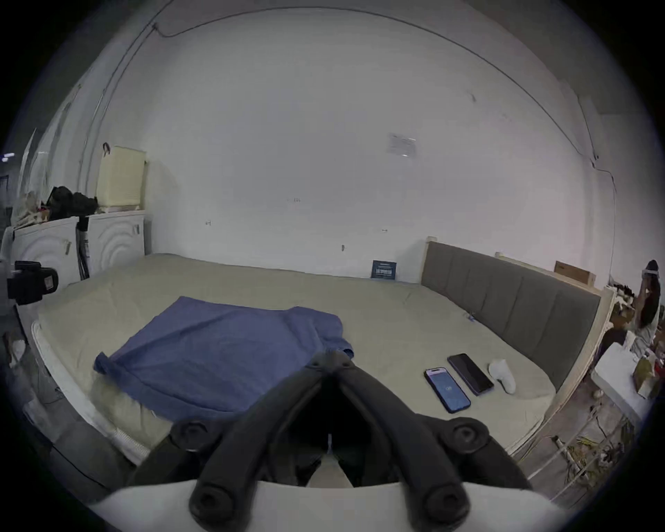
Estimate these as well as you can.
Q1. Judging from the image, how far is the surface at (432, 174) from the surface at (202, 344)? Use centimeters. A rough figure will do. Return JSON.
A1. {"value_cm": 161}

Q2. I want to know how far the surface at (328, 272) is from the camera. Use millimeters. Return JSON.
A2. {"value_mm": 1335}

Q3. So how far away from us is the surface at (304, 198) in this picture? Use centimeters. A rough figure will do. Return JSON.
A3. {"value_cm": 122}

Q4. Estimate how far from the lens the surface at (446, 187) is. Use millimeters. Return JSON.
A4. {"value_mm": 1255}

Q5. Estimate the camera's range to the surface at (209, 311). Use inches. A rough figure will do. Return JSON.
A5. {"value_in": 23}

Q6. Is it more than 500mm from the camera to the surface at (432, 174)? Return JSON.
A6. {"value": true}

